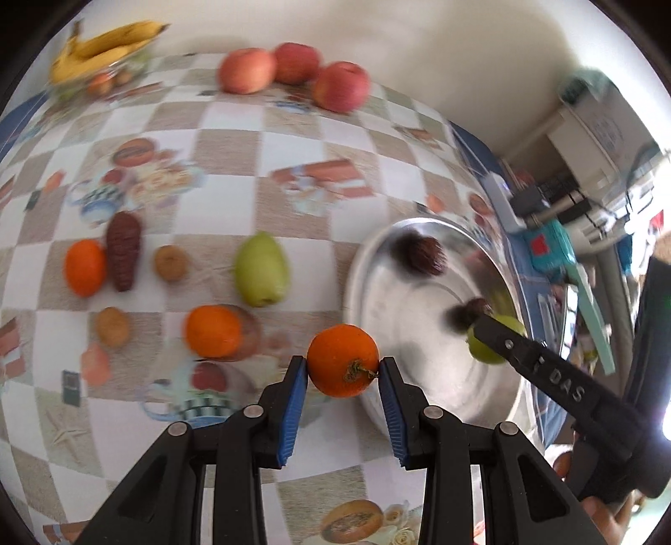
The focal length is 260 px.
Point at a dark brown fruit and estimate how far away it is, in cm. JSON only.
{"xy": [427, 258], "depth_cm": 23.0}
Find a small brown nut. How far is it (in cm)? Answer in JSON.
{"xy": [171, 260], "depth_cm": 14.2}
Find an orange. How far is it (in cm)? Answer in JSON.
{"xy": [213, 332], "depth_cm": 13.2}
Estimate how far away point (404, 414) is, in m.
0.075
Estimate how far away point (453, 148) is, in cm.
39.9
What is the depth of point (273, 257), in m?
0.158
